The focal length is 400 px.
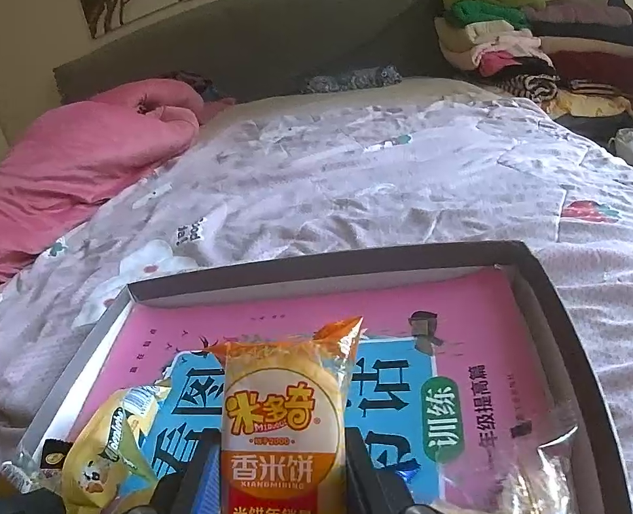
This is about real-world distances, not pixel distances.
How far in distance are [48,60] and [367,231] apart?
8.682 ft

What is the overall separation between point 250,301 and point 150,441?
125mm

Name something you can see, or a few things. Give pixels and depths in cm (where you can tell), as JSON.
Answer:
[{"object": "orange rice cracker pack", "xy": [281, 467], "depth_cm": 9.5}, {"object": "clear bag", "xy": [537, 500]}, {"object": "yellow pack", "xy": [105, 454], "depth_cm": 15.2}]

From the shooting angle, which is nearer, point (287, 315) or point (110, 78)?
point (287, 315)

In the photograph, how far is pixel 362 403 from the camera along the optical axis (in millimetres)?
195

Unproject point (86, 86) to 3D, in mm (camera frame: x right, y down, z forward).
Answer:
(-1282, -1069, 1927)

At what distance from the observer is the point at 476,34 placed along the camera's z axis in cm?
135.4

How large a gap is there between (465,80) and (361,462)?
71.73 inches

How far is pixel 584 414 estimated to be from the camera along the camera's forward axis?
14.2 cm

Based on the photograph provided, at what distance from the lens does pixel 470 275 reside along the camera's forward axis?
254mm

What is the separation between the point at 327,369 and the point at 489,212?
1.038 ft

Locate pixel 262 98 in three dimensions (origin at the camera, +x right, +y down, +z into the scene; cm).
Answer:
(-24.7, -79.9, 188.3)

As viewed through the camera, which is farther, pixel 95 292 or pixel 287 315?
pixel 95 292

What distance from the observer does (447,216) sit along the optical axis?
37.6 centimetres

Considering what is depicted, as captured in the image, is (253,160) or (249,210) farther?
(253,160)

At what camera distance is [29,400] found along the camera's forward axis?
0.223 m

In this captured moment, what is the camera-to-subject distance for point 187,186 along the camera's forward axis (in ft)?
2.029

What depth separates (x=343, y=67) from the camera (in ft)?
5.815
